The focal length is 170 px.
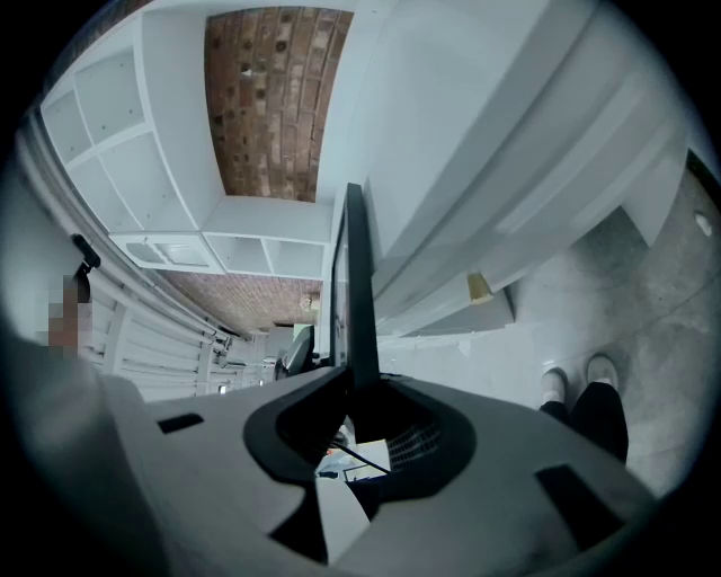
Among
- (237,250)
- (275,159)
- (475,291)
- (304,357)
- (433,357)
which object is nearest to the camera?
(475,291)

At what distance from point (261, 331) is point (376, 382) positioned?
3874 millimetres

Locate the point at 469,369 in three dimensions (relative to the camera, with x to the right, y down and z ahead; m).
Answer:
(0.587, 0.458, 0.764)

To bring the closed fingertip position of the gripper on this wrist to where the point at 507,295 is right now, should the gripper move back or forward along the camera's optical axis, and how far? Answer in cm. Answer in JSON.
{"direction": "forward", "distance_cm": 48.9}

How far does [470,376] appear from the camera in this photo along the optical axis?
0.75 meters

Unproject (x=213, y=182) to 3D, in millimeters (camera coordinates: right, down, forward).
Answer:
(-575, -401, 484)

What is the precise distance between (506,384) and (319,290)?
156.6 cm

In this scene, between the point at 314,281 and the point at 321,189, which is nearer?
the point at 321,189

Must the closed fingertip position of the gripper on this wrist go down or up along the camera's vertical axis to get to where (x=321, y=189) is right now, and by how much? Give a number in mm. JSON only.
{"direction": "up", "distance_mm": 440}

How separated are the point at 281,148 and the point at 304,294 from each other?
4.556ft

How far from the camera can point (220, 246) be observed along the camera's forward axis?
0.61 meters

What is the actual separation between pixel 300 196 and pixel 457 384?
1320 mm

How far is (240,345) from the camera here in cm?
350.8

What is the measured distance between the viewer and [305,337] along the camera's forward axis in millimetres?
198

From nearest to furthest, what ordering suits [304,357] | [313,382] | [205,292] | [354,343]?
1. [313,382]
2. [354,343]
3. [304,357]
4. [205,292]

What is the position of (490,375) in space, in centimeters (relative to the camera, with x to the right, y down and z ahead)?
(62.6, 44.1, 63.6)

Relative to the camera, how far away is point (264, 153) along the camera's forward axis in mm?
539

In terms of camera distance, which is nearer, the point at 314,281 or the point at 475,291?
the point at 475,291

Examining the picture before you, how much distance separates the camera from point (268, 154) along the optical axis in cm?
54.7

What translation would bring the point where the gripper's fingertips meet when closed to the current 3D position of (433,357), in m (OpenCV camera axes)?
(0.509, 0.454, 0.950)

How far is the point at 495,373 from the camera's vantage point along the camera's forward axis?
2.020 ft

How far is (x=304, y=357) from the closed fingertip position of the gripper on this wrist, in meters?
0.12

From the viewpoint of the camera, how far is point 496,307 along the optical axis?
21.76 inches

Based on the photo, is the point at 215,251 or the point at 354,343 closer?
the point at 354,343

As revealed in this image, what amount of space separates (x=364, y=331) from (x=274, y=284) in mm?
1628

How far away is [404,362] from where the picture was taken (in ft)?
4.53

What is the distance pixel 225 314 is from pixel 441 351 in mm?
2990
